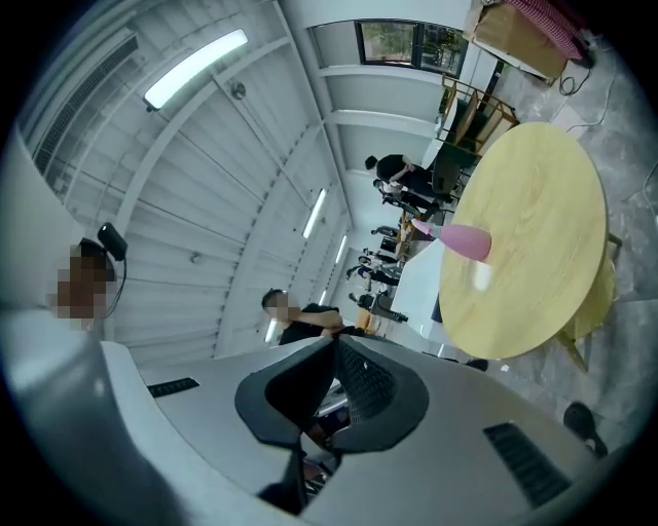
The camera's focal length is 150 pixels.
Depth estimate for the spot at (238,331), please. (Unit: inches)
91.4
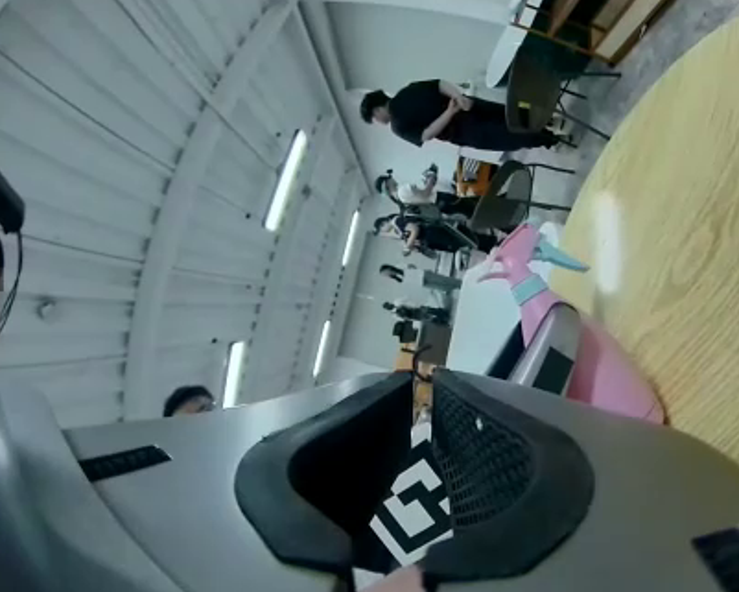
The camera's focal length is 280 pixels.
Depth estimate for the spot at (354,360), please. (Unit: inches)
160.0
